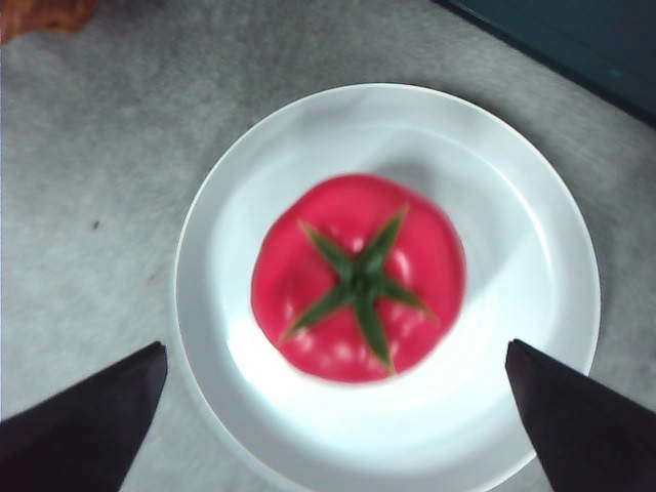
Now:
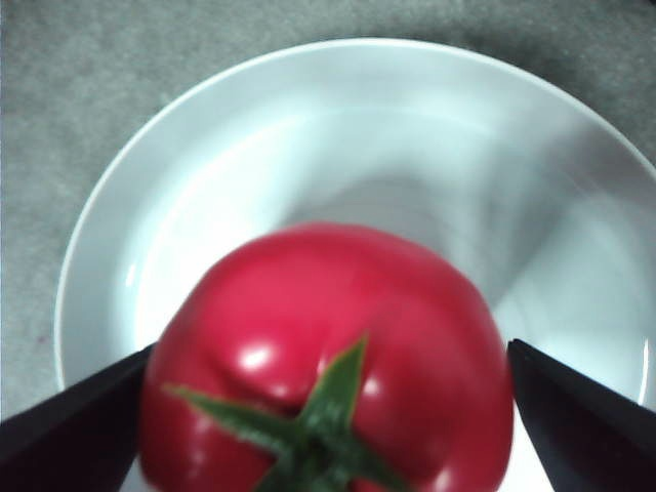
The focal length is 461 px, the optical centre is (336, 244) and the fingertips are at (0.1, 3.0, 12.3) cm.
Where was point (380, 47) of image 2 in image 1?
[394, 89]
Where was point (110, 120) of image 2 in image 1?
[218, 131]
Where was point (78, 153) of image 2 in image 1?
[194, 152]
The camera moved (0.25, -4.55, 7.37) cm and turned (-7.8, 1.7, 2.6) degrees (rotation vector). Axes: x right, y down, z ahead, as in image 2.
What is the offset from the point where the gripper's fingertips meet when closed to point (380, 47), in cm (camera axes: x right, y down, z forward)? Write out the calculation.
Same point in image 1: (394, 89)
Lens distortion: small
Without the rotation = (394, 89) rotated by (7.8, -1.7, -2.6) degrees = (374, 14)
Parallax in y = 14 - 47 = -33 px
Pixels from centre = 14 - 244 = -230 px
Depth = (focal length × move down - pixels from centre × move ahead) / parallax = (461 × (-4.55) - (-230) × 7.37) / (-33) = (-2097.55 - (-1695.1)) / (-33) = -402.45 / (-33) = 12.2 cm
Right of the camera = (x - centre x) × depth / focal length = (380 - 336) × 12.2 / 461 = 1.2 cm
Down from the camera = (y - centre y) × depth / focal length = (47 - 244) × 12.2 / 461 = -5.2 cm
Offset = (right, down, depth) - fingertips = (1.2, -5.2, 12.2) - (0.1, 3.0, 12.3) = (1.1, -8.2, -0.1) cm
If I closed now, would that point be between the fingertips? no
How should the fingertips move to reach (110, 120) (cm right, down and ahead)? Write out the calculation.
Same point in image 1: (218, 131)
Lens distortion: small
Without the rotation = (218, 131) rotated by (7.8, -1.7, -2.6) degrees = (191, 67)
Parallax in x = 191 - 110 = 81 px
Pixels from centre = 191 - 336 = -145 px
Depth = (focal length × move right - pixels from centre × move ahead) / parallax = (461 × 0.25 - (-145) × 7.37) / 81 = (115.25 - (-1068.65)) / 81 = 1183.9 / 81 = 14.6 cm
Right of the camera = (x - centre x) × depth / focal length = (110 - 336) × 14.6 / 461 = -7.2 cm
Down from the camera = (y - centre y) × depth / focal length = (120 - 244) × 14.6 / 461 = -3.9 cm
Offset = (right, down, depth) - fingertips = (-7.2, -3.9, 14.6) - (0.1, 3.0, 12.3) = (-7.3, -6.9, 2.3) cm
If I closed now, would that point be between the fingertips? no
